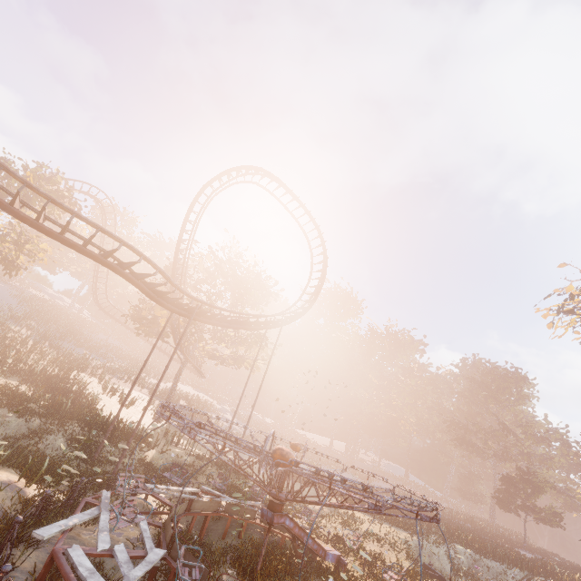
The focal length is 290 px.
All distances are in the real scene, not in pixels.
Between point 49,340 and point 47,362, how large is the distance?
387 inches

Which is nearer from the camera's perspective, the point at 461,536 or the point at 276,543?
the point at 276,543

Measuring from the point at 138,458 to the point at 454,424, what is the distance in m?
54.1

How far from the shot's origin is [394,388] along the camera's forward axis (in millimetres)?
70188

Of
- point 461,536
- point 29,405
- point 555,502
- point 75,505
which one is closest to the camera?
point 75,505

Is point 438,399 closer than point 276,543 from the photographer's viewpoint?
No

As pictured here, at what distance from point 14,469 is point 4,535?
6.22 metres

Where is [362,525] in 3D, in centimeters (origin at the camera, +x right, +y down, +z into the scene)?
(496, 1612, 1995)

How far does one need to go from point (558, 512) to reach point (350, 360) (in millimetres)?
42797

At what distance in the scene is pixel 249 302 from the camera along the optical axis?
3469cm

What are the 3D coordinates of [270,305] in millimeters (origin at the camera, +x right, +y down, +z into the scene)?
(-4733, 3471, 67312)

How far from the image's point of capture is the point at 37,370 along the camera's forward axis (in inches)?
932

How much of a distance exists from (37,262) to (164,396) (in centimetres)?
3705

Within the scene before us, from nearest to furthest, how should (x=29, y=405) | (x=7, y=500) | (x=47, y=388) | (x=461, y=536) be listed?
(x=7, y=500), (x=29, y=405), (x=47, y=388), (x=461, y=536)

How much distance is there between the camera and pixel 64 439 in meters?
15.4

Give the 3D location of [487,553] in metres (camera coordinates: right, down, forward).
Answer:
(15.68, 20.96, 23.17)

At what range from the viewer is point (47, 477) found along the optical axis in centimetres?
1027

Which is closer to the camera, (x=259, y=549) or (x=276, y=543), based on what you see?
(x=259, y=549)

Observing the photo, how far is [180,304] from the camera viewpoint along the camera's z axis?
17672 millimetres

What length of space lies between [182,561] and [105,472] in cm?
1209

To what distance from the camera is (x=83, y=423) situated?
57.6 feet

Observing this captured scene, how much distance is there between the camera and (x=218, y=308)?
752 inches

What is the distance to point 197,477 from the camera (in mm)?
17406
